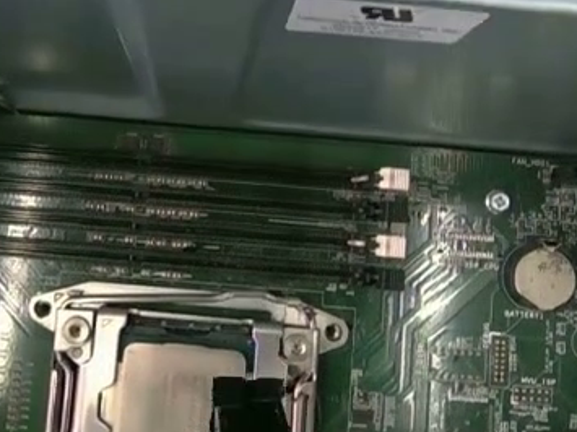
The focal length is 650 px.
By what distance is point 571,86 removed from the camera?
0.145 m

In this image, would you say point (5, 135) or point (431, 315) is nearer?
point (5, 135)

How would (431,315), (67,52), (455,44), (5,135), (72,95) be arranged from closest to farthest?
(455,44), (67,52), (72,95), (5,135), (431,315)

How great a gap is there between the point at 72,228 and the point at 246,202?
0.057 metres

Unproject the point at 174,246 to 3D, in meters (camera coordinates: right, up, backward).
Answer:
(-0.037, -0.010, -0.208)

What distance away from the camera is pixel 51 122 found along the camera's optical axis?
7.97 inches

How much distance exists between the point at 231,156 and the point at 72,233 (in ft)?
0.188

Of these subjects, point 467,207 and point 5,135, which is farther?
point 467,207

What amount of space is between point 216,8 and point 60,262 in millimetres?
127

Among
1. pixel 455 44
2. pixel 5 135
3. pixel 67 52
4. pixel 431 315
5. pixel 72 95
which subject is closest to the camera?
pixel 455 44

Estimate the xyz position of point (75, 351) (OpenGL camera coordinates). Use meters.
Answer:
(-0.067, -0.043, -0.201)

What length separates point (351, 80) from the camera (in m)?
0.146

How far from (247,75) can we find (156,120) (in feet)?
0.218

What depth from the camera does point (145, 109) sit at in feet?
0.616

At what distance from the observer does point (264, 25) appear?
0.111 meters

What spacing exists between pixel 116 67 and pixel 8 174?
76 mm

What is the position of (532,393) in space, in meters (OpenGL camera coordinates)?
(0.078, -0.057, -0.225)

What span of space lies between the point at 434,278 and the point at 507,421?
2.01 inches

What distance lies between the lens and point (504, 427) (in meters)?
0.223

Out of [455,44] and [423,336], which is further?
[423,336]

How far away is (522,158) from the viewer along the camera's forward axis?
0.226 metres

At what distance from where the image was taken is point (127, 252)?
0.203 m

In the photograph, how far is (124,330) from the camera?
201 millimetres
